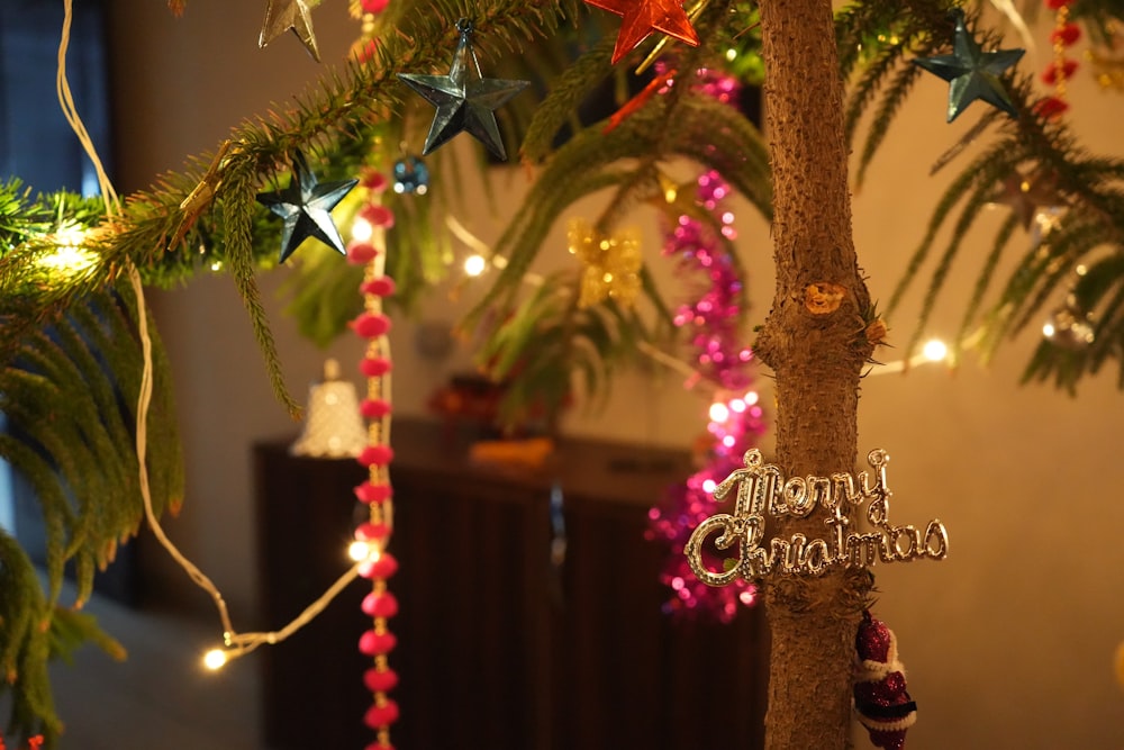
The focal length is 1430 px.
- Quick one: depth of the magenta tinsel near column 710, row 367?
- Approximately 39.9 inches
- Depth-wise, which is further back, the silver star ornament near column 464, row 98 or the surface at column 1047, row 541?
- The surface at column 1047, row 541
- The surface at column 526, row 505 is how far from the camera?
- Approximately 51.3 inches
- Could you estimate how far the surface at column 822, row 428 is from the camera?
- Approximately 20.9 inches
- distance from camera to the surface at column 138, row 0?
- Approximately 28.6 inches
